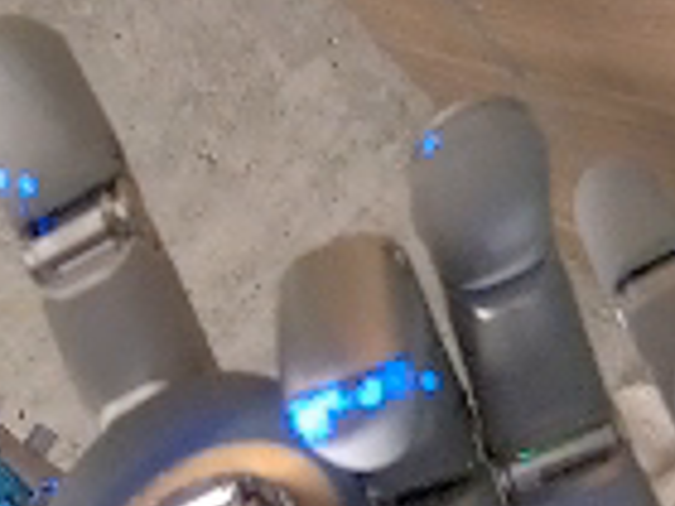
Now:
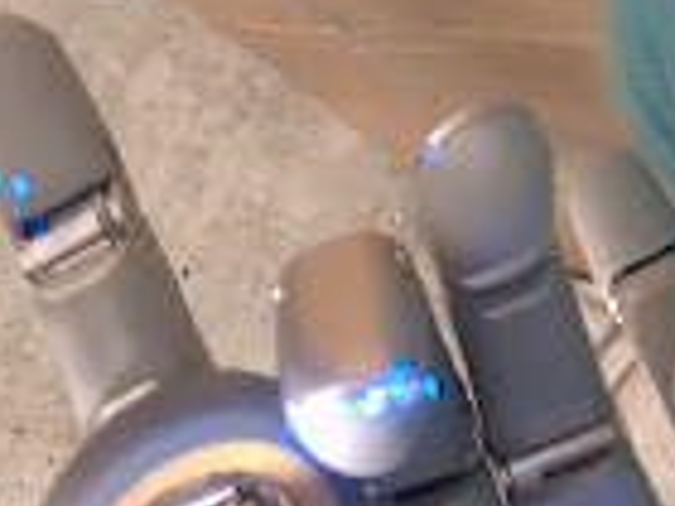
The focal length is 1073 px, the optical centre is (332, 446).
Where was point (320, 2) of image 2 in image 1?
[498, 42]
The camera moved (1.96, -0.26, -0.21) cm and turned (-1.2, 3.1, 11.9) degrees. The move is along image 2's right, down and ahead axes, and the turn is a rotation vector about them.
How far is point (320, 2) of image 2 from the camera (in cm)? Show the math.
Match in image 1: (498, 42)
Lens distortion: small, but non-square pixels can throw off triangulation
Estimated depth ≈ 54.9 cm
